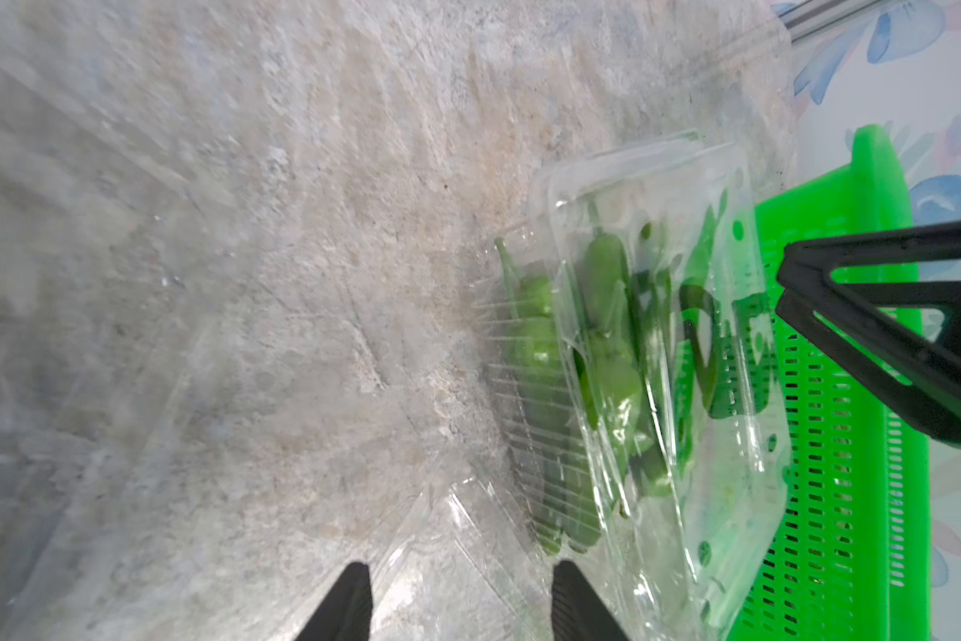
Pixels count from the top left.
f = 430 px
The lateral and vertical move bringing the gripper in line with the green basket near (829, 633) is 8.0 inches to the right and 6.1 inches down.
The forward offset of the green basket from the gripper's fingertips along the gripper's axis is 3.0 inches.
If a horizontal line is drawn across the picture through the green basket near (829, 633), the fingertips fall above it.
